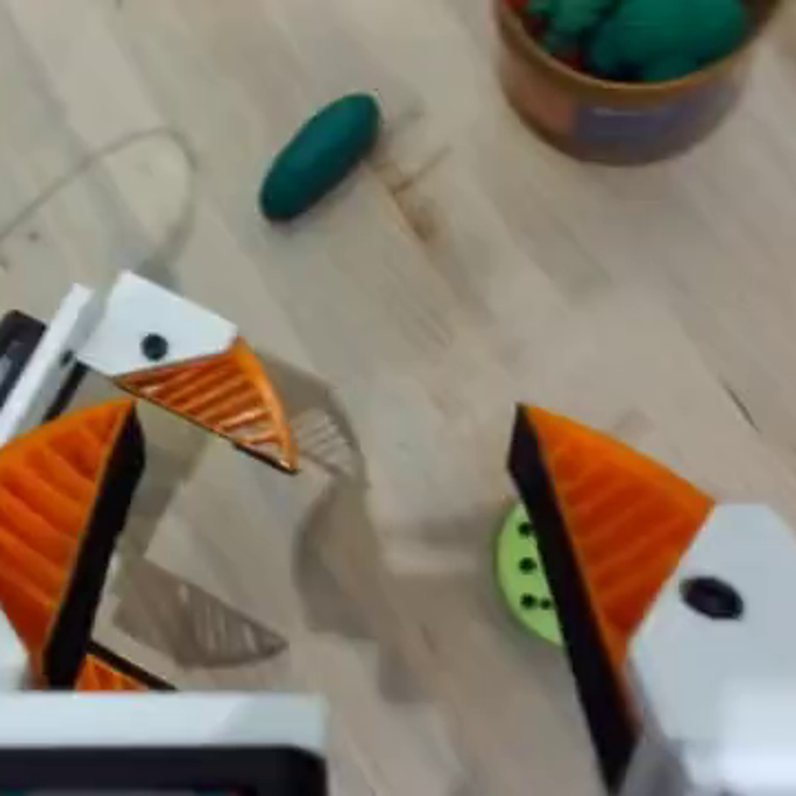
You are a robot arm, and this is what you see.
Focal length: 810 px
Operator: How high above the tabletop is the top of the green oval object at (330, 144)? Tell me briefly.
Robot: It reaches 33 mm.
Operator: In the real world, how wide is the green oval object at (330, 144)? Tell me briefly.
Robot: Just about 38 mm.
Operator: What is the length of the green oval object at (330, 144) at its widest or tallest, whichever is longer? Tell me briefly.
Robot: Roughly 92 mm at its longest.
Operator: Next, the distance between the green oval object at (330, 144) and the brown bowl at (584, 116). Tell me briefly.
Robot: ~139 mm
